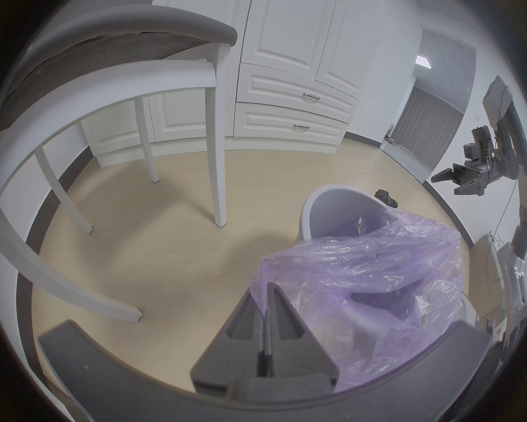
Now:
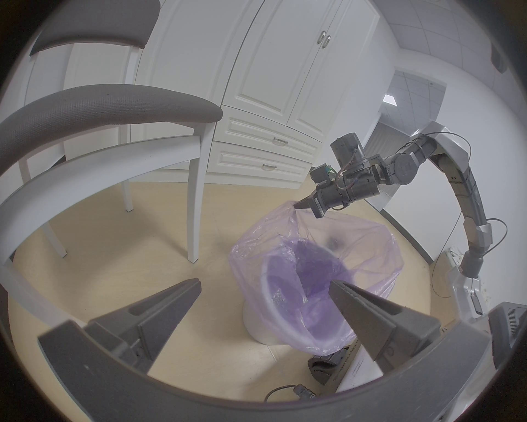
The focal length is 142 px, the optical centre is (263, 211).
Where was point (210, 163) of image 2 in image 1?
[235, 126]
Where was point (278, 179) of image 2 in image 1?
[312, 141]
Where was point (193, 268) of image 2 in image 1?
[221, 233]
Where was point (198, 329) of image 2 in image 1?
[223, 300]
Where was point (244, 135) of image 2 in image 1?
[270, 92]
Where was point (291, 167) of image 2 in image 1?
[325, 127]
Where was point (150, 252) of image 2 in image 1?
[176, 219]
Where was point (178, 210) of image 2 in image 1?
[205, 176]
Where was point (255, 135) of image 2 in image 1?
[281, 91]
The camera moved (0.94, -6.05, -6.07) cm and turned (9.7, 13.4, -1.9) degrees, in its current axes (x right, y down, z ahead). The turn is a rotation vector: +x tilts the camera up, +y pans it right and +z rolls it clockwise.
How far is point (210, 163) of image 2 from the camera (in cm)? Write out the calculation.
Same point in image 1: (235, 126)
Lens distortion: too large to triangulate
Estimated depth ≈ 74.3 cm
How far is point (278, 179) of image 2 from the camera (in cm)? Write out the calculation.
Same point in image 1: (312, 141)
Lens distortion: too large to triangulate
Estimated depth ≈ 104.9 cm
